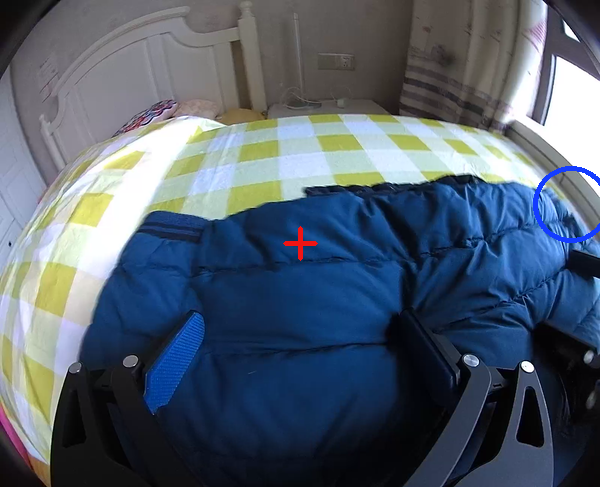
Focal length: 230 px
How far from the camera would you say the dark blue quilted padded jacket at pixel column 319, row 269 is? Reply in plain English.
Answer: The camera sees the dark blue quilted padded jacket at pixel column 319, row 269 at a depth of 12 centimetres.
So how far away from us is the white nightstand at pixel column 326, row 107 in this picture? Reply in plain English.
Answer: From where the picture was taken, the white nightstand at pixel column 326, row 107 is about 87 centimetres away.
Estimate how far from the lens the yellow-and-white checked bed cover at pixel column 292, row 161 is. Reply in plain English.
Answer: Relative to the camera, the yellow-and-white checked bed cover at pixel column 292, row 161 sits at a depth of 28 centimetres.
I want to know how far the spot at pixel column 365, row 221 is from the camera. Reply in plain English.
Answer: In camera coordinates, the spot at pixel column 365, row 221 has a depth of 13 centimetres.
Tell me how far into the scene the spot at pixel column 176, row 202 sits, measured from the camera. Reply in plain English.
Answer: The distance from the camera to the spot at pixel column 176, row 202 is 24 centimetres.
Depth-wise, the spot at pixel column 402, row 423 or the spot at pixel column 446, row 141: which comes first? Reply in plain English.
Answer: From the camera's viewpoint, the closer of the spot at pixel column 402, row 423 and the spot at pixel column 446, row 141 is the spot at pixel column 402, row 423.
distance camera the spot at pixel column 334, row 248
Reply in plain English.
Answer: The spot at pixel column 334, row 248 sits 12 centimetres from the camera.
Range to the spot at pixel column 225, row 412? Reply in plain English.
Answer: The camera sees the spot at pixel column 225, row 412 at a depth of 8 centimetres.
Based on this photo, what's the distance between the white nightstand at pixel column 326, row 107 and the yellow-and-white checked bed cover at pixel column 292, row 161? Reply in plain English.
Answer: The distance separating the white nightstand at pixel column 326, row 107 and the yellow-and-white checked bed cover at pixel column 292, row 161 is roughly 79 centimetres.
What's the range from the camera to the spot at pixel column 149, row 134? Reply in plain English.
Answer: From the lens, the spot at pixel column 149, row 134 is about 30 centimetres away.
